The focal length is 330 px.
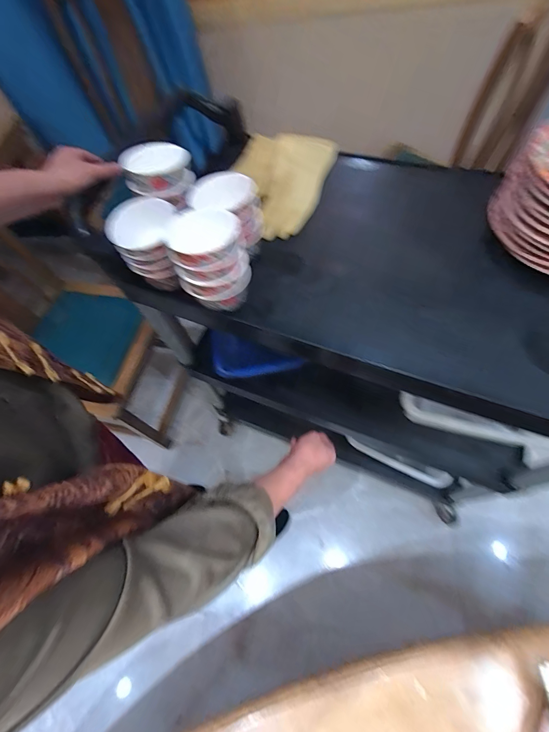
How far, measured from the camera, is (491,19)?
0.905 m

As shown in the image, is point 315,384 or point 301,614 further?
point 301,614

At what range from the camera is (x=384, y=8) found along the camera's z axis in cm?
104.0

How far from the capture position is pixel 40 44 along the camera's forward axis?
1073 millimetres

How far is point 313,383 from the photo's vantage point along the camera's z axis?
87.0 cm

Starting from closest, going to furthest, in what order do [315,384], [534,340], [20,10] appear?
[534,340] < [315,384] < [20,10]

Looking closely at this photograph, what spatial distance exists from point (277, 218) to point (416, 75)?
3.162 ft

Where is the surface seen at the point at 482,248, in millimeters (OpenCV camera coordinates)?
(354, -200, 559)

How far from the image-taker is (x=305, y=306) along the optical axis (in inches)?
21.96

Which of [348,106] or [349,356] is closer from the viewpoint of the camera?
[349,356]

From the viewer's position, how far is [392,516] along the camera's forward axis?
111.0 cm

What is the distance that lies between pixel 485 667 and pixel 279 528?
80.0 centimetres

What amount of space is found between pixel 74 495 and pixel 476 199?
2.430ft

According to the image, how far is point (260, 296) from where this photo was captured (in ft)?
1.831

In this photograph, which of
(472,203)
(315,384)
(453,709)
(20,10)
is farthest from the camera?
(20,10)

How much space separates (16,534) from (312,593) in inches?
44.66

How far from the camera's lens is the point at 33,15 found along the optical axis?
3.346 feet

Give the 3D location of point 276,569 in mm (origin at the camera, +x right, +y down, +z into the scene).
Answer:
(6, 668, 1078)

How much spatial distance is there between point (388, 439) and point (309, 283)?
415mm

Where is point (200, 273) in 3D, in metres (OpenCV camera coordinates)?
(-0.103, -0.130, 0.461)

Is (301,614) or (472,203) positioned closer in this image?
(472,203)

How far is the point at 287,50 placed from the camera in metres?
1.149

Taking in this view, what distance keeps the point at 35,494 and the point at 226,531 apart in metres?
0.191
